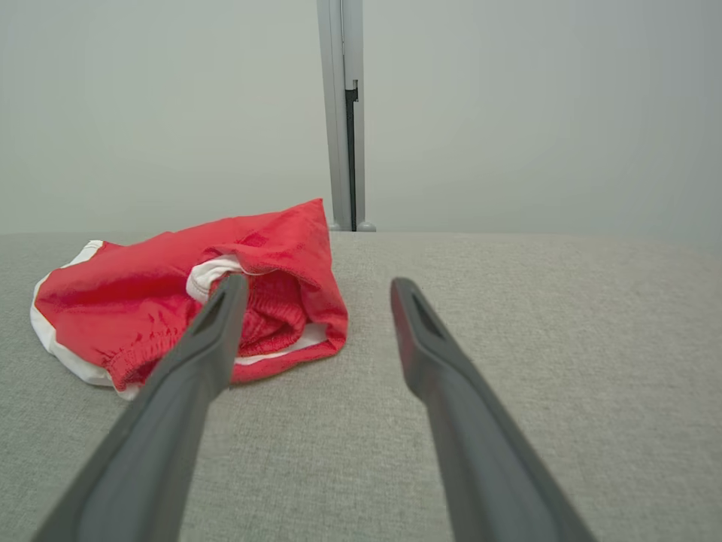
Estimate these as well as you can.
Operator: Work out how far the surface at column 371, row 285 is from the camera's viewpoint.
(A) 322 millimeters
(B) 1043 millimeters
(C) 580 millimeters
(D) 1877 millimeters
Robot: A
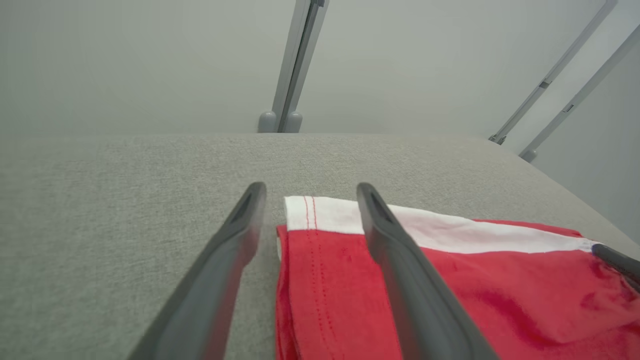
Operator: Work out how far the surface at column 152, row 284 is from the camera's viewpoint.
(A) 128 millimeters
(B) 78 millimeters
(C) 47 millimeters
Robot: A
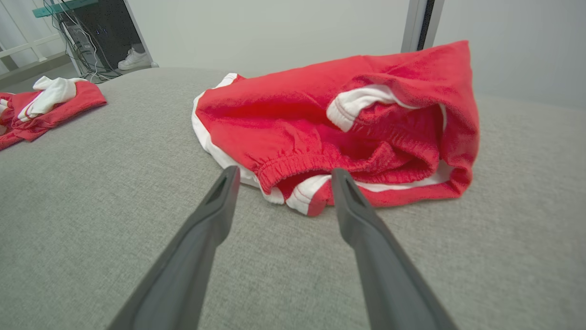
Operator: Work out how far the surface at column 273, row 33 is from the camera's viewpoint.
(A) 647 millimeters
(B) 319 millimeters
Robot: A
